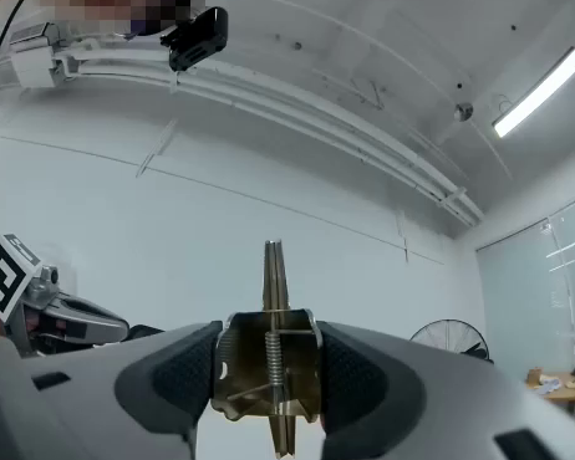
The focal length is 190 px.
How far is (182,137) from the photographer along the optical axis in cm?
140.9

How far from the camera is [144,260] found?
933 millimetres

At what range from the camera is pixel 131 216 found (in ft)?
3.253

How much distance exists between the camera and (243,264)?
3.839 ft

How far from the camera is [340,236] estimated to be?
62.08 inches

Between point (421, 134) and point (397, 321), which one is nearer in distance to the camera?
point (397, 321)

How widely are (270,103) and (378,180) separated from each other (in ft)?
5.266

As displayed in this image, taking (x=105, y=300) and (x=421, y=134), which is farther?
(x=421, y=134)

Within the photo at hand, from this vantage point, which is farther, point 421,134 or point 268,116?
point 421,134

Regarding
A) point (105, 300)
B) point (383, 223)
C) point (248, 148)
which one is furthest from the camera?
point (383, 223)

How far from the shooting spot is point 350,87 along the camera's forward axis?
1582 mm

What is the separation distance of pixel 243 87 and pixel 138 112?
111.1cm

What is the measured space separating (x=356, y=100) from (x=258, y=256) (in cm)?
180.8

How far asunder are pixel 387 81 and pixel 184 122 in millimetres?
2362

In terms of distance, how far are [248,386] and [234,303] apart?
108.0cm

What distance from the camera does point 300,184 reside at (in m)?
1.666

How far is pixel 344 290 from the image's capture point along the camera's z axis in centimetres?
137.8

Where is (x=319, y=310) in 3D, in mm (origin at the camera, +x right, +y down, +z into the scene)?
(226, 552, 1239)

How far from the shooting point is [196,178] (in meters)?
1.276

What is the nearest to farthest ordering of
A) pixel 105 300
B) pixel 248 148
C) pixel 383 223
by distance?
pixel 105 300 → pixel 248 148 → pixel 383 223

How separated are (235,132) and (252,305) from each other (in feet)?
5.085

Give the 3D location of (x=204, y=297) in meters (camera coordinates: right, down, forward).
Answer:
(-0.480, 0.399, 0.995)

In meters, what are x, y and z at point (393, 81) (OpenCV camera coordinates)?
(1.335, -1.801, 1.823)
